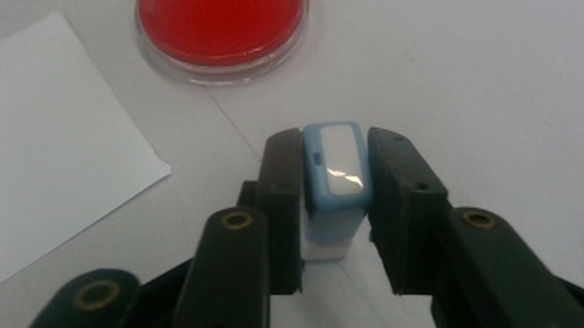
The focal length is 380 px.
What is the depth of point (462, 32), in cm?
18.8
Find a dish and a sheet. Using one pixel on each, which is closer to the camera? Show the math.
Dish: at (222, 7), depth ~ 17.5 cm
Sheet: at (11, 157), depth ~ 15.1 cm
Comparison: 15.1 < 17.5
Closer: sheet
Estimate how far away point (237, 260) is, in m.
0.059
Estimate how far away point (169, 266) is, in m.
0.134
